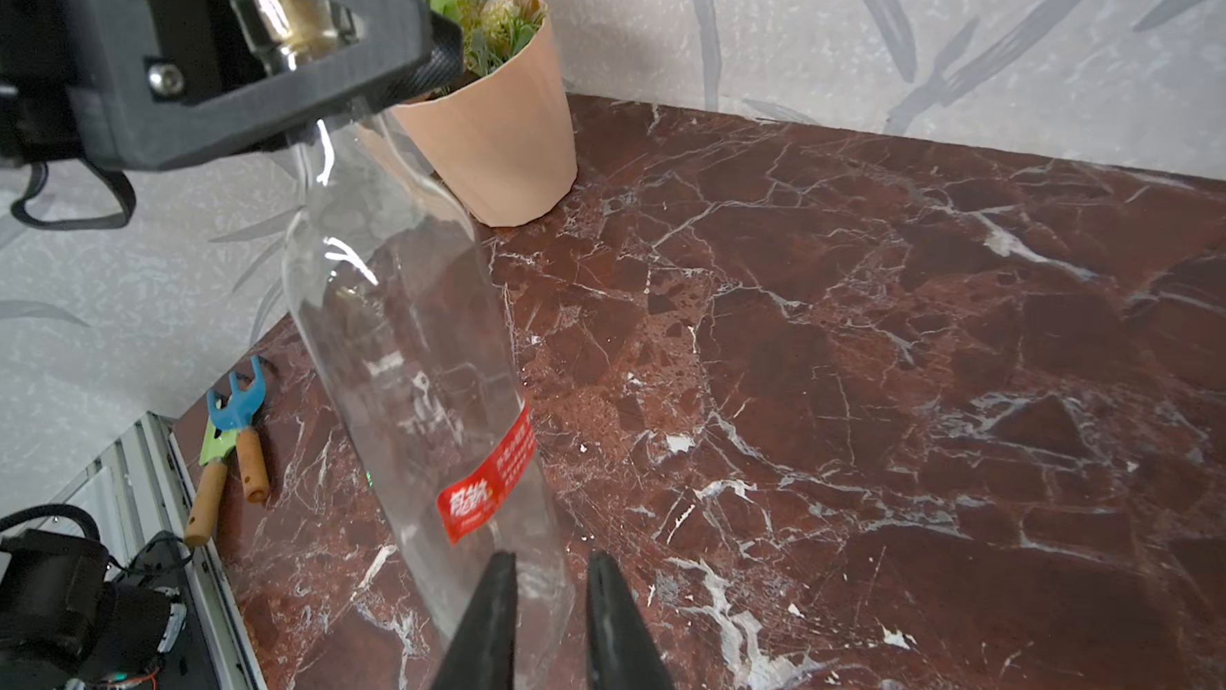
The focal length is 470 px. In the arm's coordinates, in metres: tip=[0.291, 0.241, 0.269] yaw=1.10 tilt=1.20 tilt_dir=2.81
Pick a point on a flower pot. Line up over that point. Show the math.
Flower pot: pixel (491, 134)
Where the gripper would land: (699, 685)
Offset right in the image: about -0.108 m
Offset up in the image: about 0.412 m
Image right, in the arm's axes = (cos(yaw), sin(yaw)) = (cos(1.10), sin(1.10)) = (0.454, 0.891)
Image up, in the arm's axes = (-sin(yaw), cos(yaw)) = (-0.891, 0.454)
Move = offset right * image right + offset up * image up = -0.108 * (0.454, 0.891) + 0.412 * (-0.891, 0.454) = (-0.416, 0.091) m
Target = tip + move = (0.291, 0.241) + (-0.416, 0.091) = (-0.125, 0.332) m
Distance to move = sqrt((-0.416)^2 + 0.091^2) = 0.426 m
Already lined up (within 0.02 m)? 0.426 >= 0.02, so no
